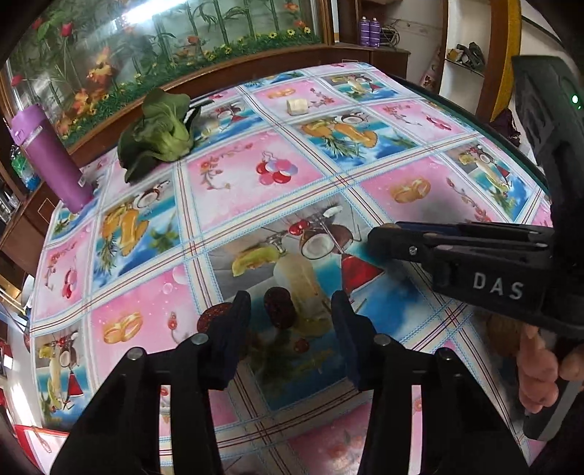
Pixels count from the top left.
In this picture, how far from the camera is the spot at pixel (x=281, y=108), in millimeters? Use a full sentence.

The spot at pixel (x=281, y=108) lies at roughly 314 mm from the camera.

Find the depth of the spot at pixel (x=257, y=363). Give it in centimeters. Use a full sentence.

Seen from the camera, the spot at pixel (x=257, y=363) lies at a depth of 12.3 cm.

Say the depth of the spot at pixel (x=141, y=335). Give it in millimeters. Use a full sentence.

The spot at pixel (x=141, y=335) is at a depth of 135 mm.

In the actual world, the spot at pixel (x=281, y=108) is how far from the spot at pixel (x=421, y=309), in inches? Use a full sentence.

A string stretched from the spot at pixel (x=281, y=108) to the spot at pixel (x=421, y=309) would measure 13.1 in.

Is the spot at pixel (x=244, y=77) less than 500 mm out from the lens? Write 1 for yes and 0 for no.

0

